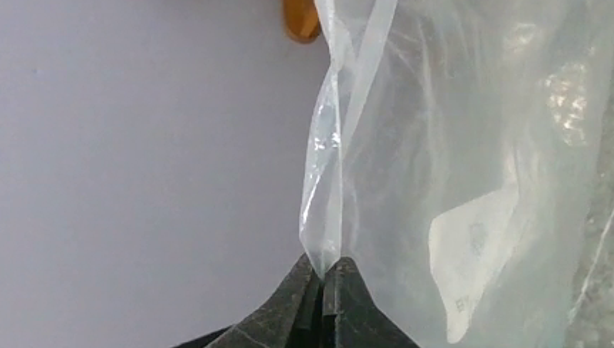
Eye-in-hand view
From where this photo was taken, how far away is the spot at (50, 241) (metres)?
0.652 metres

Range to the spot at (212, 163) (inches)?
27.7 inches

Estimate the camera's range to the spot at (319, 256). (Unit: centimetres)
13.7 centimetres

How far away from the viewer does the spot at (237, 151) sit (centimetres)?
71.1 centimetres

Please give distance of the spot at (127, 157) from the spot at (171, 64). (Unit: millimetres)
109 millimetres

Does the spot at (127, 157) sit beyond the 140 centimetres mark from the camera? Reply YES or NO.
NO

